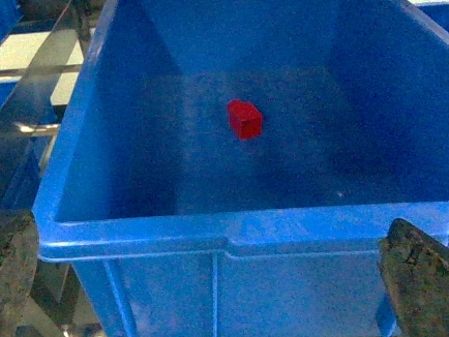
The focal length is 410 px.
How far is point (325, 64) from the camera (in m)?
0.679
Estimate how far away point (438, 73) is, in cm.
38.8
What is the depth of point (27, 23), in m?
1.035
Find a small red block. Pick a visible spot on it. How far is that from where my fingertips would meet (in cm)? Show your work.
Where the fingertips would meet: pixel (211, 226), depth ≈ 10.1 cm
Small red block: pixel (244, 117), depth ≈ 55.2 cm
Forward = object depth - fingertip depth = 55.2 - 10.1 = 45.1 cm
Right of the fingertips ≈ 8.4 cm
Down from the fingertips ≈ -4.5 cm
Total distance = √(forward² + right² + down²) = √(45.1² + 8.4² + (-4.5)²) = 46.1 cm
